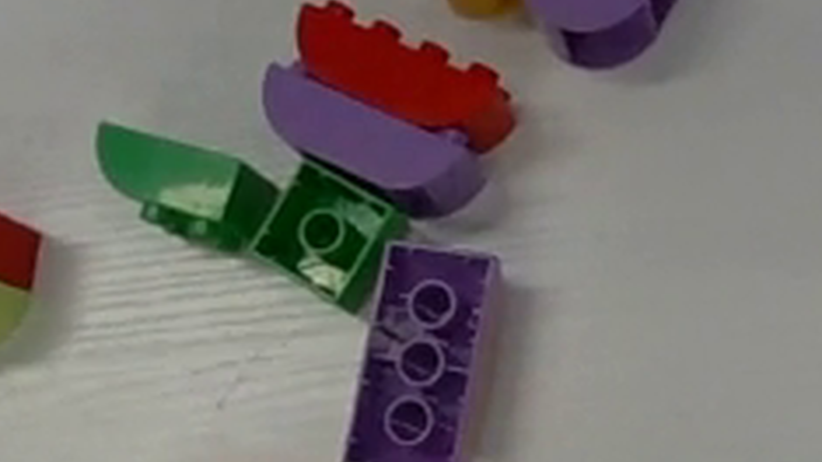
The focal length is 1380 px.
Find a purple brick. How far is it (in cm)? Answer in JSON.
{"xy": [424, 362], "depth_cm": 38.1}
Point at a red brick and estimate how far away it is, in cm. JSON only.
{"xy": [404, 71], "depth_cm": 38.0}
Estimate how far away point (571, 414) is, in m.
0.379
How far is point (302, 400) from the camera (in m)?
0.402
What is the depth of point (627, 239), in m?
0.383
